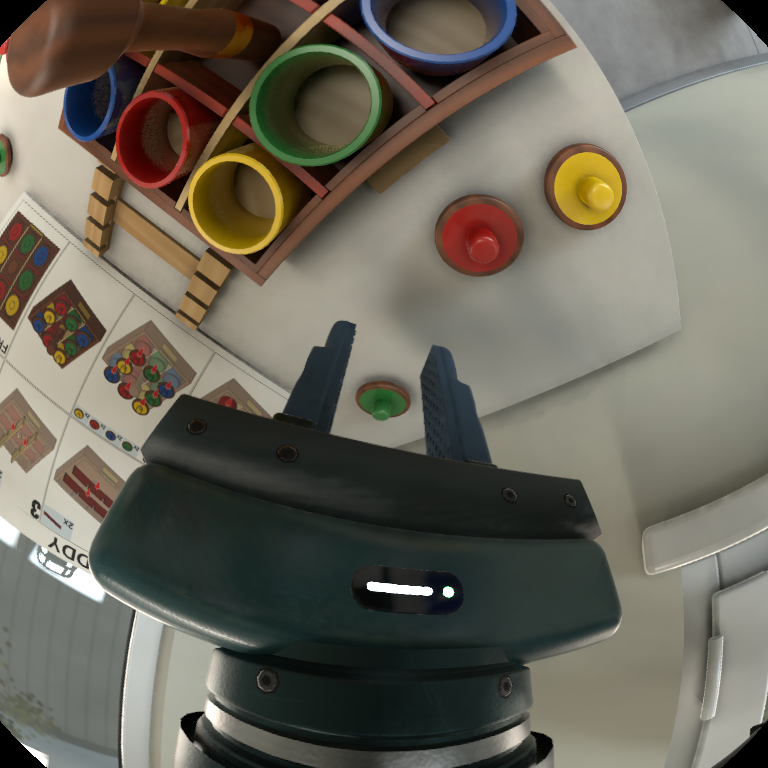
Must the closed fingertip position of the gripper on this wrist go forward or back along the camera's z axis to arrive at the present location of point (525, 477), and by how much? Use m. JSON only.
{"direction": "back", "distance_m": 0.081}

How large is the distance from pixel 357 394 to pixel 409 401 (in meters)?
0.049

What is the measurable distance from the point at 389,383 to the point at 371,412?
47 millimetres

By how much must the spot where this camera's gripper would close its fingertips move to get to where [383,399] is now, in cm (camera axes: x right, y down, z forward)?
(-0.3, 3.1, 13.2)

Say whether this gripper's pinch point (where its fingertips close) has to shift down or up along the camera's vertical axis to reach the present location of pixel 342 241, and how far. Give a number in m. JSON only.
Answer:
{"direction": "up", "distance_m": 0.074}

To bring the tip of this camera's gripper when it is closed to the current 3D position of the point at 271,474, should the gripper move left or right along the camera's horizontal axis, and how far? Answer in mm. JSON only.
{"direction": "left", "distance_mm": 24}

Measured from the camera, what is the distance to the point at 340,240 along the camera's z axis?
7.06 inches

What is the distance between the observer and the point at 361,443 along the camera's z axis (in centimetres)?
6.7

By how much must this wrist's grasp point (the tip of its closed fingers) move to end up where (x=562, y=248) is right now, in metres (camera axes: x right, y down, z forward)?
(0.110, -0.069, 0.007)

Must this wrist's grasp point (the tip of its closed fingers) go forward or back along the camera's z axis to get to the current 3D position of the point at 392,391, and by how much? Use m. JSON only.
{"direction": "forward", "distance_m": 0.123}

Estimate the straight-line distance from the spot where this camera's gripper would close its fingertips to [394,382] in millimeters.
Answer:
131

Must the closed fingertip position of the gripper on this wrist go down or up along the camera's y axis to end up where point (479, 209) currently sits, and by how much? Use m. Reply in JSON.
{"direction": "up", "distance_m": 0.078}

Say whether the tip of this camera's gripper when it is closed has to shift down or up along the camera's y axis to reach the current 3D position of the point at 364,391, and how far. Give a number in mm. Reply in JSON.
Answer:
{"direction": "down", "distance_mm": 23}

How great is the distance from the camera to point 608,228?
5.49 inches

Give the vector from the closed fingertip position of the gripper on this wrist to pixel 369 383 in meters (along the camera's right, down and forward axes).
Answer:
(-0.016, 0.016, 0.124)

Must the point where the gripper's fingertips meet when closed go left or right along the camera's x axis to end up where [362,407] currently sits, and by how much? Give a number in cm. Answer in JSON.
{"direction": "left", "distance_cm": 2.4}

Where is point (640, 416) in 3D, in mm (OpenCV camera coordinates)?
(220, 28, 199)

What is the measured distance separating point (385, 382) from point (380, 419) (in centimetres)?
3.6

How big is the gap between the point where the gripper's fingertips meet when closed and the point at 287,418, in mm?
83

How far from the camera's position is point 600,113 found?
0.288 feet
